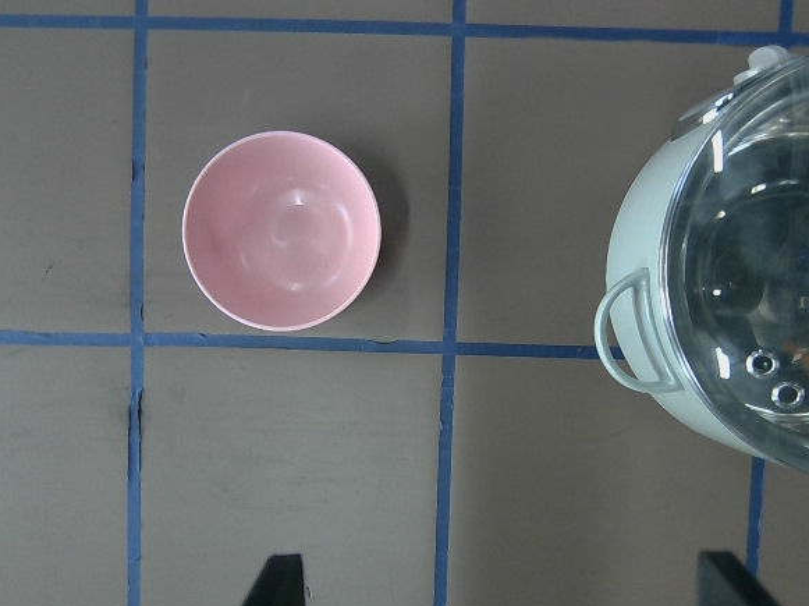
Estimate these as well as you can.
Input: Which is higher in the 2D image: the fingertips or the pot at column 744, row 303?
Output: the pot at column 744, row 303
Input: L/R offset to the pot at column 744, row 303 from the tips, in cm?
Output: right 19.0
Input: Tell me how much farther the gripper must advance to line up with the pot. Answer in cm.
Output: 28.4
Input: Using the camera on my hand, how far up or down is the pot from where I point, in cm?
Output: up 5.1
